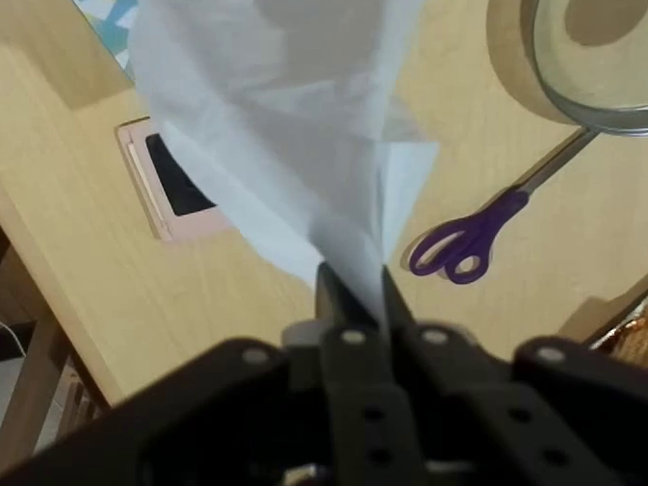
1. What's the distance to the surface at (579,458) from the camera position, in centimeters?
about 9.4 cm
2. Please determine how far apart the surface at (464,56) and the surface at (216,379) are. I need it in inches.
about 17.9 in
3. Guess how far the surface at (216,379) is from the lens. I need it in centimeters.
about 11.2 cm
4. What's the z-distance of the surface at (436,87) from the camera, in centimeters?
about 53.6 cm
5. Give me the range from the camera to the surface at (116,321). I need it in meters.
about 0.641 m
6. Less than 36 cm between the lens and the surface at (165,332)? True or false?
false
